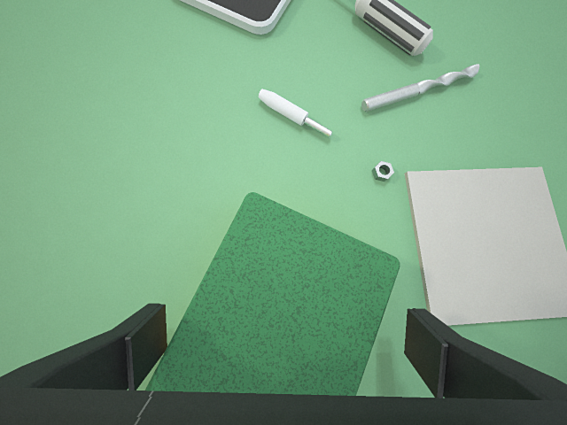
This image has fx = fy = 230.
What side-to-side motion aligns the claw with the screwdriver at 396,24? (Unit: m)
0.067 right
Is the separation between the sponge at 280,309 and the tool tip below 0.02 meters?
yes
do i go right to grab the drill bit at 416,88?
yes
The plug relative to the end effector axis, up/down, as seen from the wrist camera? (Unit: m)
0.099 up
